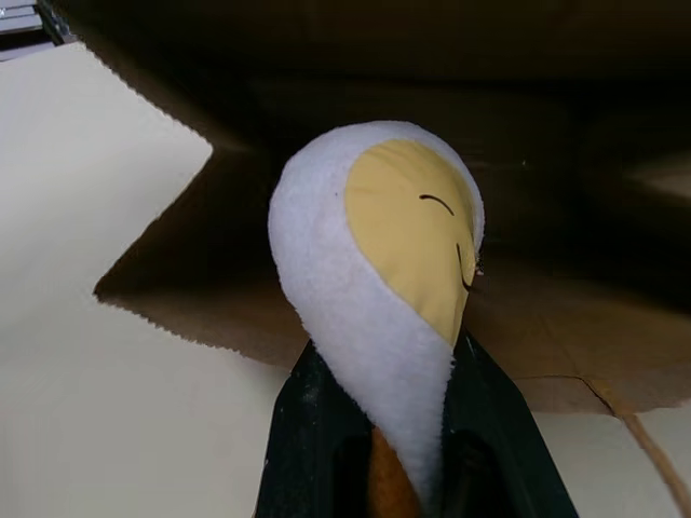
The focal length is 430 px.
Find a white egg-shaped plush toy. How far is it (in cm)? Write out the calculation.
Pixel: (378, 216)
Edges: (285, 293), (460, 324)
Span in the image = √((460 - 285)² + (324 - 293)²) = 178 px
Physical span ≈ 2.6 cm
Distance = focal length · physical span / span in the image = 430 · 2.6 / 178 = 6.3 cm
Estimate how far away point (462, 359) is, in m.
0.066
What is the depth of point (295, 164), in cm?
7.4
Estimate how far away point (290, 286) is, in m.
0.063
